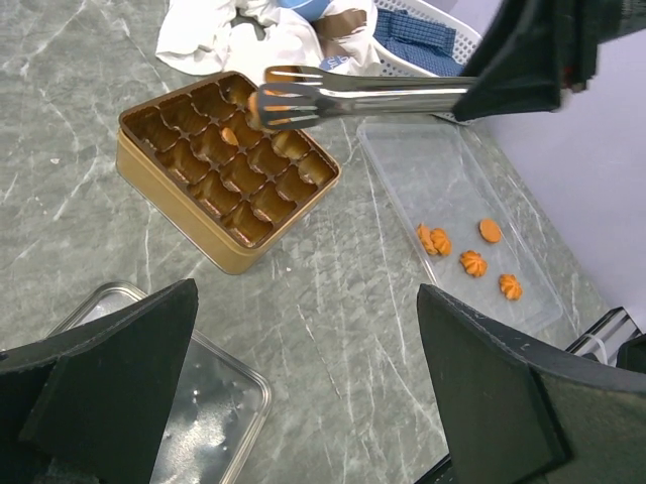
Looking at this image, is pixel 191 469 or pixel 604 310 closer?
pixel 191 469

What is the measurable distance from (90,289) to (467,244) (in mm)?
511

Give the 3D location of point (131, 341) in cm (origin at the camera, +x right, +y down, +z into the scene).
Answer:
(-4.8, 2.5, 10.0)

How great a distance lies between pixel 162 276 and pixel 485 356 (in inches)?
13.67

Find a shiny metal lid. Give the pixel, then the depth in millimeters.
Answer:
(207,418), 339 millimeters

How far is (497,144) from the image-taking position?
0.814m

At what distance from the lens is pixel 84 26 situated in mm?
474

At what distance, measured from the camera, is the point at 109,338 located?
90 millimetres

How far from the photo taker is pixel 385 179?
59.5cm

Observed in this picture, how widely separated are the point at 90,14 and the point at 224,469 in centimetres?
54.2

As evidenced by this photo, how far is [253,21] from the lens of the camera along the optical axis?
619mm

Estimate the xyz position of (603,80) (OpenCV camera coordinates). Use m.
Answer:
(0.492, -0.288, 0.682)

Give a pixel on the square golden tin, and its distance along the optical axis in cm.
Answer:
(173, 186), 36.0 cm

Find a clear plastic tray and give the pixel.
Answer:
(424, 171)

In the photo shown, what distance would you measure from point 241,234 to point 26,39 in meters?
0.323

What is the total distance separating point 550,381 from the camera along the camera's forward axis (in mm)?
63

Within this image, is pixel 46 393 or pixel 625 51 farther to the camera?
pixel 625 51

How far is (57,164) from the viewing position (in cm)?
38.2

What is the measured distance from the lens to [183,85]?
503 millimetres
